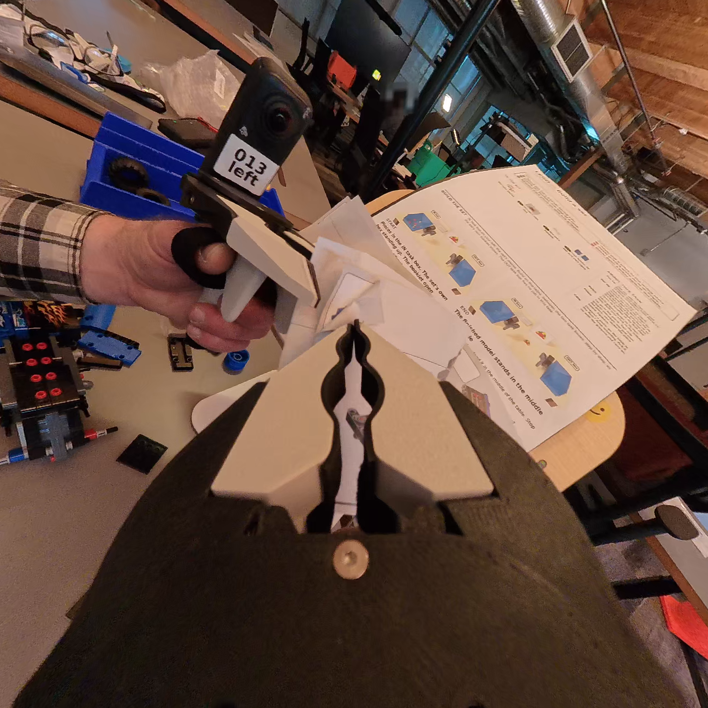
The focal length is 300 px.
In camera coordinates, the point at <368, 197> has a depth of 1021 millimeters.
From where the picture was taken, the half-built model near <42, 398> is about 222 millimeters away.
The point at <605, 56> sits 4369 millimeters from the camera.
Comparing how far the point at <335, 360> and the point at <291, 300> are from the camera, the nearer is the point at <335, 360>.
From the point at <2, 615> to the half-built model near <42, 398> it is 152 millimeters.
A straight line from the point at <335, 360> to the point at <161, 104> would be 938 millimeters long.
